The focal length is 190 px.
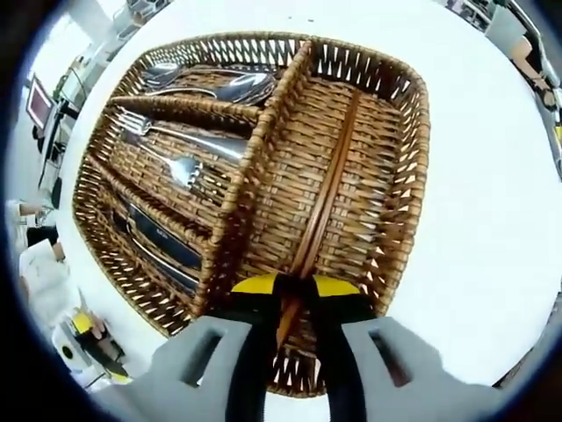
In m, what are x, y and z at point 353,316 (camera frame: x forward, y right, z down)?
(0.064, 0.026, 0.050)

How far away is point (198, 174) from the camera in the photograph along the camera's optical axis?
0.139 metres

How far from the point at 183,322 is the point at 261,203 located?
0.118 meters

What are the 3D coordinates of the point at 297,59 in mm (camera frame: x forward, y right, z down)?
(104, 4, -97)

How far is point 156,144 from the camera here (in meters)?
0.149

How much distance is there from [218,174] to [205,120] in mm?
47

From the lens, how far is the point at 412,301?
11.3 centimetres

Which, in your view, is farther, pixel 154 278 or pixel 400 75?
pixel 154 278

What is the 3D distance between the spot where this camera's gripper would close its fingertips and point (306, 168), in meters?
0.076

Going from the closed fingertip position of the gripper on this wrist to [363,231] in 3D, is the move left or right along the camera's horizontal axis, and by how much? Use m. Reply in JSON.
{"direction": "right", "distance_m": 0.038}

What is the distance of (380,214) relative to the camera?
120mm

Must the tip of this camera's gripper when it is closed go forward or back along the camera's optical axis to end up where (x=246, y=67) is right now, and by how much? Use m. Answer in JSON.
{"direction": "forward", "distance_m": 0.026}

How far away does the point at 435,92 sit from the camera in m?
0.140

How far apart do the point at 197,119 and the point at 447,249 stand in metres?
0.246

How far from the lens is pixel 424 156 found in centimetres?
8.2

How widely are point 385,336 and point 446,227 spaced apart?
12.6cm

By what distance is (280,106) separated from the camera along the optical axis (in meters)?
0.107

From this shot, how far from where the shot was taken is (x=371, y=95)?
137mm

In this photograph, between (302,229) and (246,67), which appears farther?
(246,67)

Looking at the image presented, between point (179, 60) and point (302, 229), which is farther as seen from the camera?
point (179, 60)

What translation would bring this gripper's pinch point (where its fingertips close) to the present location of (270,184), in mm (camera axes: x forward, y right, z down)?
(2, -26, -65)

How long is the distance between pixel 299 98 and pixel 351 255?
127 mm

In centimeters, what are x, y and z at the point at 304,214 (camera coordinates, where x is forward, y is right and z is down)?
(12.6, 0.9, 1.1)

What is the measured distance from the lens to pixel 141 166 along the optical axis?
0.149 m
